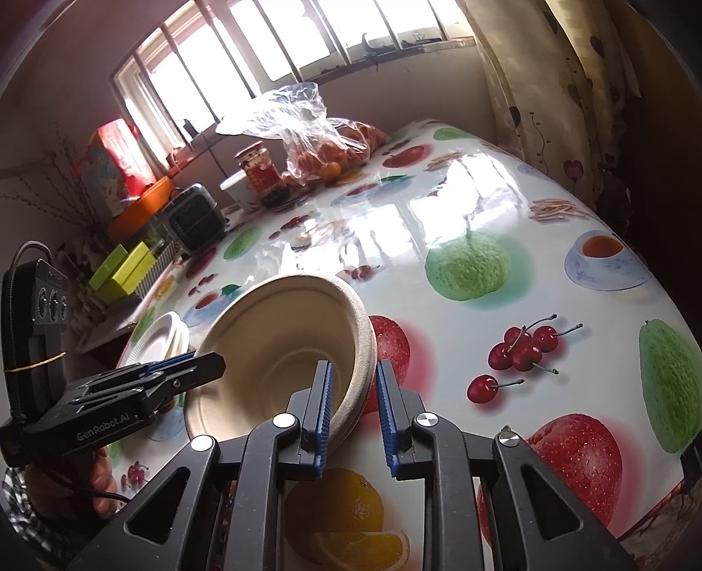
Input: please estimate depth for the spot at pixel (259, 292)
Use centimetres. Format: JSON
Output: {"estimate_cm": 18.5}
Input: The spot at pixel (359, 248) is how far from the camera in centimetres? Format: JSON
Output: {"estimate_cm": 28.4}
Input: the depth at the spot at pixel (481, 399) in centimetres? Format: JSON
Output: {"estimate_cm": 13.3}
